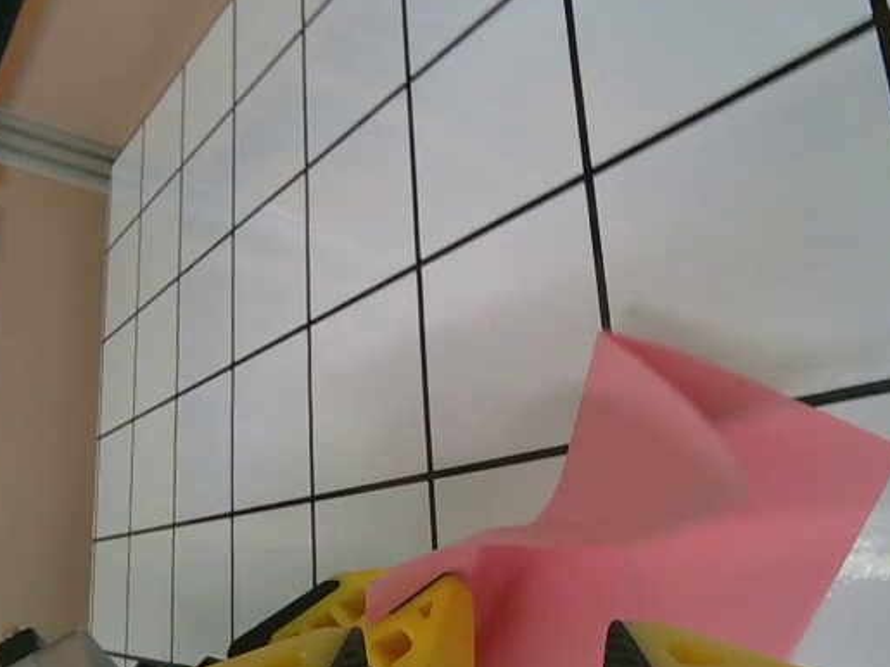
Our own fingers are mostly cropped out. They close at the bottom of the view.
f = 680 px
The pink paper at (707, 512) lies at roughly 20.6 cm from the camera.
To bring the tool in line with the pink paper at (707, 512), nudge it right.
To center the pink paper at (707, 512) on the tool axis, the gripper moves 6.9 cm right and 4.8 cm down.
